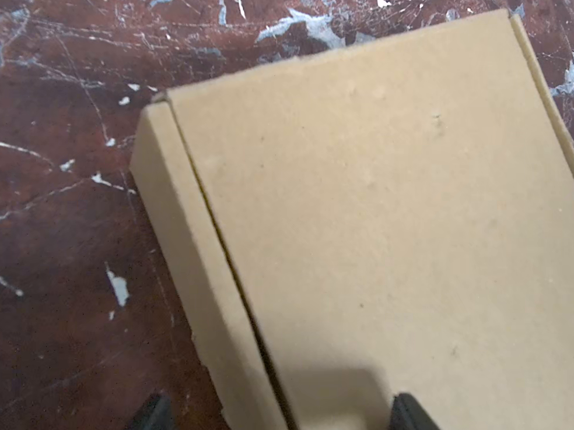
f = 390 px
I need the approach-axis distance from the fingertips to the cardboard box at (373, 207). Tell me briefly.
Something like 32 mm.
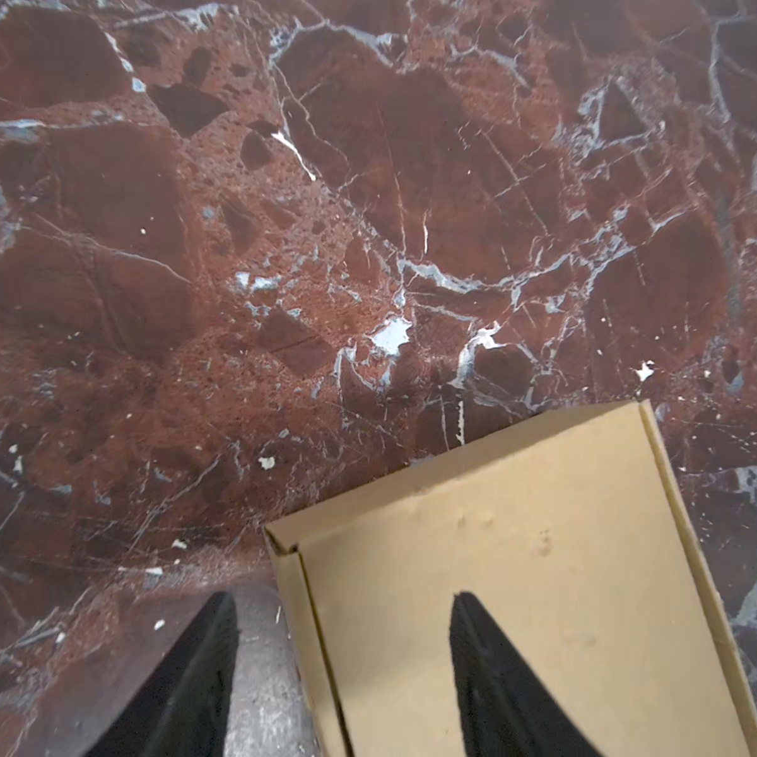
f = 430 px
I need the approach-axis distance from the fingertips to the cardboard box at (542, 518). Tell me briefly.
Something like 48 mm.
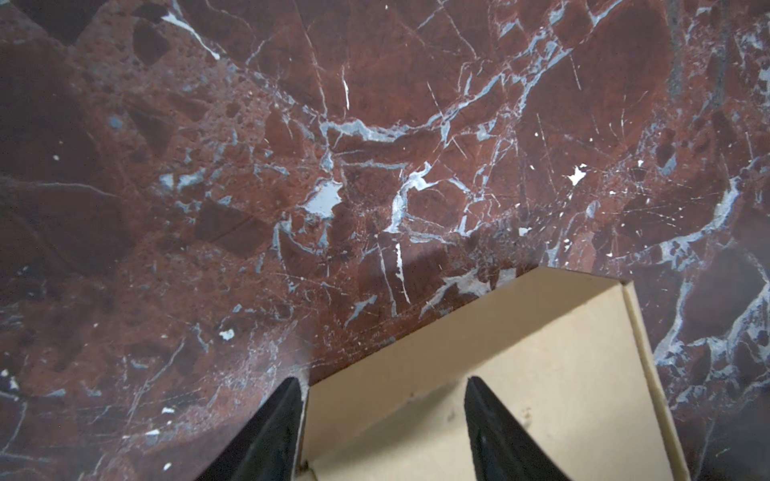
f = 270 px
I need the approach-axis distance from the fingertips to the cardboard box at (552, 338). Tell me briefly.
Something like 17 mm.
